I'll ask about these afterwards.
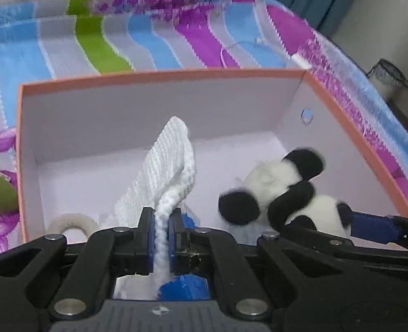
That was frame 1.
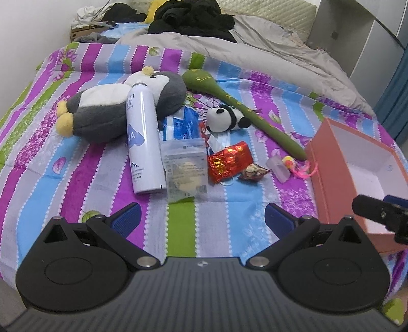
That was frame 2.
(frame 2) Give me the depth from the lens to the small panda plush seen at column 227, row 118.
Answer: The image puts the small panda plush seen at column 227, row 118 at a depth of 0.430 metres.
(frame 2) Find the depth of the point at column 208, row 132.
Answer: The scene depth at the point at column 208, row 132 is 0.433 metres.
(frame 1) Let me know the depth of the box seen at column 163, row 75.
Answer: The box seen at column 163, row 75 sits 0.284 metres from the camera.
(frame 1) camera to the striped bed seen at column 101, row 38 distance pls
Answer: The z-distance from the camera to the striped bed seen at column 101, row 38 is 0.455 metres.
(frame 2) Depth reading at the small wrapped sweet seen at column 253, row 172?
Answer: Seen from the camera, the small wrapped sweet seen at column 253, row 172 lies at a depth of 0.365 metres.
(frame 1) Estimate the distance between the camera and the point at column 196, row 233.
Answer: The distance from the camera to the point at column 196, row 233 is 0.109 metres.
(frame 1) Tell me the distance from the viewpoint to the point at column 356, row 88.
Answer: In camera coordinates, the point at column 356, row 88 has a depth of 0.572 metres.
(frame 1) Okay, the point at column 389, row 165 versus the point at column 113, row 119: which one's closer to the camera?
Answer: Between the point at column 389, row 165 and the point at column 113, row 119, the one that comes first in depth is the point at column 113, row 119.
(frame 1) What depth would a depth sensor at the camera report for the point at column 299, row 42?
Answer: By my estimate, the point at column 299, row 42 is 0.610 metres from the camera.
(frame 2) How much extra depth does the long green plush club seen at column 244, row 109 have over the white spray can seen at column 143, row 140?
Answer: With the white spray can seen at column 143, row 140 set to zero depth, the long green plush club seen at column 244, row 109 sits at 0.185 metres.
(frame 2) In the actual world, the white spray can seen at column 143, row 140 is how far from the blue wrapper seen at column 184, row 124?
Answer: Going straight from the white spray can seen at column 143, row 140 to the blue wrapper seen at column 184, row 124 covers 0.099 metres.
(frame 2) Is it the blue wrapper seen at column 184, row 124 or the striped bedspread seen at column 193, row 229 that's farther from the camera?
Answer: Of the blue wrapper seen at column 184, row 124 and the striped bedspread seen at column 193, row 229, the camera is farther from the blue wrapper.
